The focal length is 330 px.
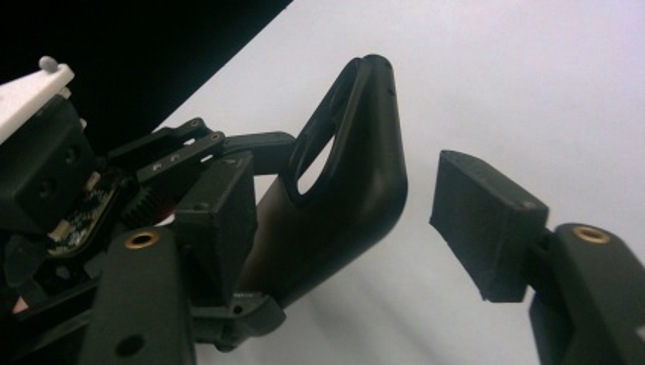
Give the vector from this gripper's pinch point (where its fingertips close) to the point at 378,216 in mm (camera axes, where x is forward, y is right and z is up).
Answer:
(-20, 7, -3)

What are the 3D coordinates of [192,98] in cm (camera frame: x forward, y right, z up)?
(46.4, -18.2, 11.9)

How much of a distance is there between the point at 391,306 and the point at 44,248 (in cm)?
19.2

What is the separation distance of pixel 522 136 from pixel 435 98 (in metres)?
0.080

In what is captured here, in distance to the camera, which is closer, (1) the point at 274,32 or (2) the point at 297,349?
(2) the point at 297,349

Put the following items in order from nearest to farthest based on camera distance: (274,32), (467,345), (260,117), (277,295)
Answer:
1. (277,295)
2. (467,345)
3. (260,117)
4. (274,32)

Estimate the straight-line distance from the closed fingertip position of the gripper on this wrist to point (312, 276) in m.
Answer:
0.030

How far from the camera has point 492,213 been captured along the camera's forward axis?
7.6 cm

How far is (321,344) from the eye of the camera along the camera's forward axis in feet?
0.745

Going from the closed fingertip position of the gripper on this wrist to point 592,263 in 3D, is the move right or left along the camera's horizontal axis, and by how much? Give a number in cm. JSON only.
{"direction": "right", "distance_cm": 4.0}

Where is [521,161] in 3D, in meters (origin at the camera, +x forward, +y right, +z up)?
(0.236, 0.143, 0.015)

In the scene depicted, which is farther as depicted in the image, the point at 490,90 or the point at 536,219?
the point at 490,90

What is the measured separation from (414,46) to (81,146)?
0.304 m

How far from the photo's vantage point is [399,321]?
214mm

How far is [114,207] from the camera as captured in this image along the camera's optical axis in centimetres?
15.5

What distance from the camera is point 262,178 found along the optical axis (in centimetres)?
31.3

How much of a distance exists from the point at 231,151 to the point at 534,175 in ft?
0.661

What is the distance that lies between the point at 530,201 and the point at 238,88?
1.337ft

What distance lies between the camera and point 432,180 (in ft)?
0.840

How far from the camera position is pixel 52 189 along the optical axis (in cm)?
14.2

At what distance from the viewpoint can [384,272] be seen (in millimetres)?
235

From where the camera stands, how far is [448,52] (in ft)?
1.039

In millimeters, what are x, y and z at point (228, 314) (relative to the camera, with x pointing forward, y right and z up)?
(112, -32, -45)

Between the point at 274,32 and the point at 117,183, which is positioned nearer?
the point at 117,183

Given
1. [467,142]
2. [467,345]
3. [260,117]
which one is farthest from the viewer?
[260,117]

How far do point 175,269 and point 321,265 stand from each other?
0.057m

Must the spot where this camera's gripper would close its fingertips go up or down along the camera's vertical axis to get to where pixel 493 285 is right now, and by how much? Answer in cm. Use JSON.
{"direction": "down", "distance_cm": 1.8}
